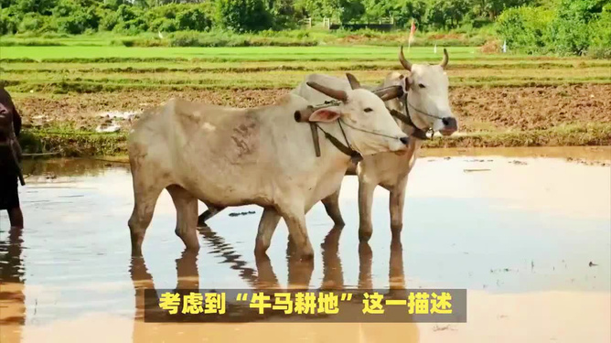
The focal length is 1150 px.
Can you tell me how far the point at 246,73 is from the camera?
2675cm

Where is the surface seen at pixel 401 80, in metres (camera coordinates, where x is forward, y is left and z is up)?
(8.70, -0.73, 0.69)

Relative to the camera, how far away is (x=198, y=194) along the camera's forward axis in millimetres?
7879

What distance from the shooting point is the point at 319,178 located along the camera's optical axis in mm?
7695

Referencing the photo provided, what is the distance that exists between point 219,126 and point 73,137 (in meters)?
7.00

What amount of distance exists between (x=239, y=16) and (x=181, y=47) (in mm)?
9178

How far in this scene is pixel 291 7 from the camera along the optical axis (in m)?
61.8

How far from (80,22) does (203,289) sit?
140 ft

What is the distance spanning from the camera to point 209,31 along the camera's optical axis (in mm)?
48625

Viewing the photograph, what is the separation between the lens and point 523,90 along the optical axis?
2211cm

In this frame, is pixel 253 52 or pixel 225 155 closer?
pixel 225 155

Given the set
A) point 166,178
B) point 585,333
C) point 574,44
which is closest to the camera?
point 585,333

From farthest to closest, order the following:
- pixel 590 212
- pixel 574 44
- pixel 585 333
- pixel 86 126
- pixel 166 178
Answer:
pixel 574 44, pixel 86 126, pixel 590 212, pixel 166 178, pixel 585 333

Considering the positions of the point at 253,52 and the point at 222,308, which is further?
the point at 253,52

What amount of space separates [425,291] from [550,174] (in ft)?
18.7

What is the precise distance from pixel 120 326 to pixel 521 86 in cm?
1715

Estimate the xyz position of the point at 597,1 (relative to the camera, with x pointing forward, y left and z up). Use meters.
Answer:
(35.34, -8.99, 5.23)

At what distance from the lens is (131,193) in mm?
11602

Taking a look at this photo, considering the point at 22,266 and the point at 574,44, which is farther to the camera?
the point at 574,44

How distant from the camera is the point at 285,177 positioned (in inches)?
298

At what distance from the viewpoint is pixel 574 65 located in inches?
1129

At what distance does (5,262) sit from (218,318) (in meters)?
2.34

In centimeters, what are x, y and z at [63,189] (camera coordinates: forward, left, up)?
(1176, 248, -19)
